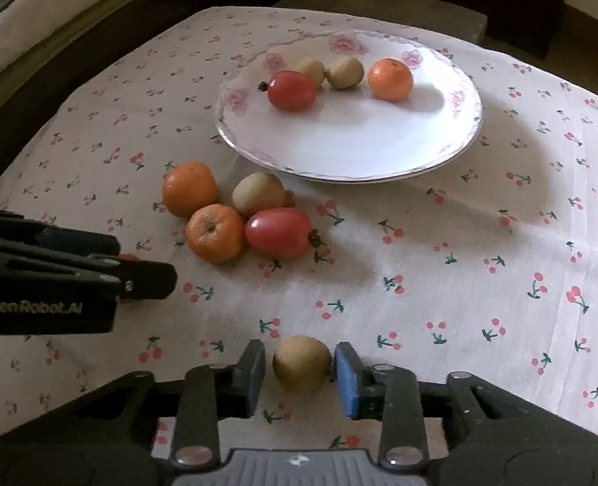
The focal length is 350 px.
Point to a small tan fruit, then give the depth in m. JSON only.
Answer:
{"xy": [301, 361], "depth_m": 0.133}

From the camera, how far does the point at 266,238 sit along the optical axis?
0.187m

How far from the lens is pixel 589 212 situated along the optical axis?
19.1cm

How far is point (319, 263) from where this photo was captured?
0.197m

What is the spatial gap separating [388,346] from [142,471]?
0.468ft

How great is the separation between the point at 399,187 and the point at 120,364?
199 mm

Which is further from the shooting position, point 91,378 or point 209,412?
point 91,378

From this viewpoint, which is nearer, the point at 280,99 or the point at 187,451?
the point at 187,451

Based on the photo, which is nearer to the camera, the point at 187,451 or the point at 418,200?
the point at 187,451

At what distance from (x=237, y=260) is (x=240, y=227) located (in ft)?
0.069

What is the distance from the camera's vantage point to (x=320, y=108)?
258 millimetres

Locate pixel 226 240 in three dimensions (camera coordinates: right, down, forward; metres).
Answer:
(-0.039, -0.001, 0.190)

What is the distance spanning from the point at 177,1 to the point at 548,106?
1.565 ft

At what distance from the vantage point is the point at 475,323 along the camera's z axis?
0.169 metres

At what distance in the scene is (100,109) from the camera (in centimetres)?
30.5

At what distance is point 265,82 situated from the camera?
0.247 metres

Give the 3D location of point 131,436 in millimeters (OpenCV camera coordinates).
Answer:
(-34, 38, 58)

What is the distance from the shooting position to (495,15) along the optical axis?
730 mm
